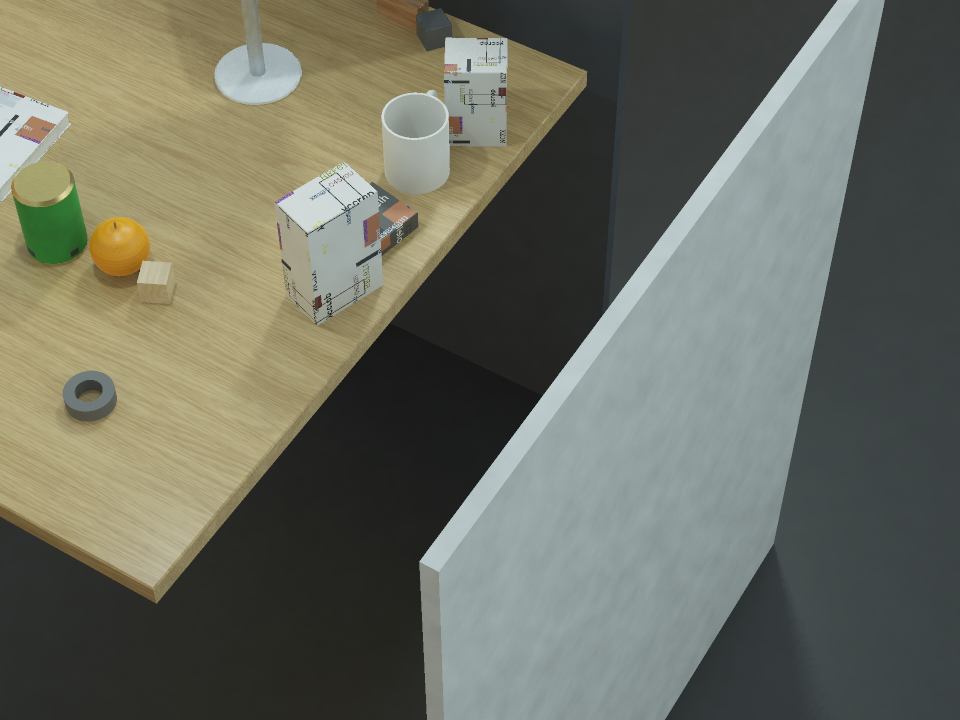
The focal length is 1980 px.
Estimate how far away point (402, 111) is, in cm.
246.3
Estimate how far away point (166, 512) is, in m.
2.172
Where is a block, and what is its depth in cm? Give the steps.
Location: (433, 29)
Edges: (429, 11), (439, 47)
Span in pixels = √((439 - 429)² + (47 - 11)²) = 37 px
Real span ≈ 5.0 cm
Depth = focal length × real span / span in pixels = 1980 × 5.0 / 37 = 267.6 cm
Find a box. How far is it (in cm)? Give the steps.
Location: (330, 242)
Edges: (280, 250), (379, 237)
Span in pixels = √((379 - 280)² + (250 - 237)²) = 100 px
Real span ≈ 11.6 cm
Depth = focal length × real span / span in pixels = 1980 × 11.6 / 100 = 229.7 cm
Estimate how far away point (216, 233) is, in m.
2.431
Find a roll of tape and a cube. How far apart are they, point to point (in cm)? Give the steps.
Roll of tape: at (92, 407), depth ≈ 223.9 cm
Cube: at (156, 282), depth ≈ 233.5 cm
Gap in the image plane ≈ 15.6 cm
Depth gap = 233.5 - 223.9 = 9.6 cm
Total distance = √(gap in the image plane² + depth gap²) = √(15.6² + 9.6²) = 18.3 cm
